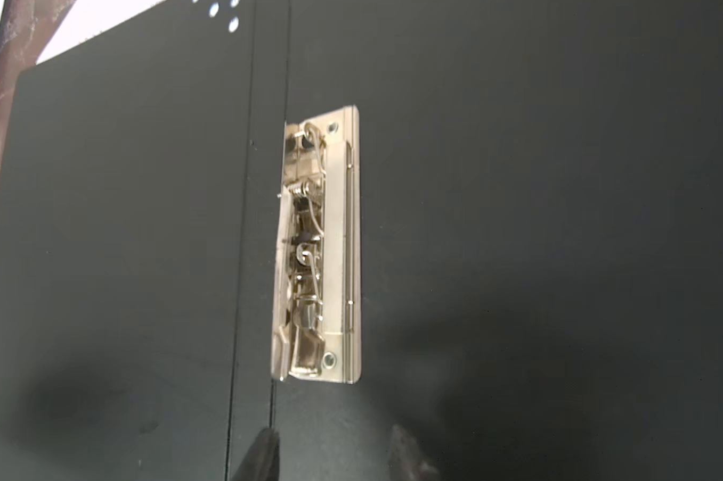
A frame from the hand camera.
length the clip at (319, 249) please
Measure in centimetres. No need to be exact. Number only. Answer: 10
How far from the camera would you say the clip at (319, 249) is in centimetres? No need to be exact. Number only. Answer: 14
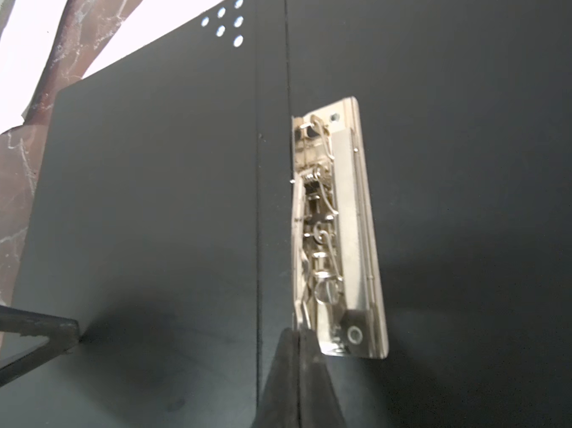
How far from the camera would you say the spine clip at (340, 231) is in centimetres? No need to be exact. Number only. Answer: 12
